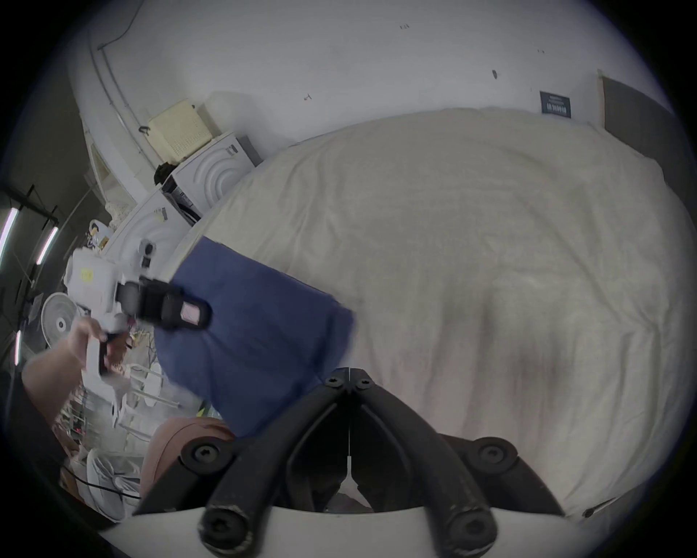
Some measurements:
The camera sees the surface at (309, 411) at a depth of 0.06 m.
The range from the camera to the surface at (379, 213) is 0.31 m.
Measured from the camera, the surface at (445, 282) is 0.20 m away.
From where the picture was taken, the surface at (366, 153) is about 0.49 m away.
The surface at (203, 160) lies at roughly 0.92 m from the camera.
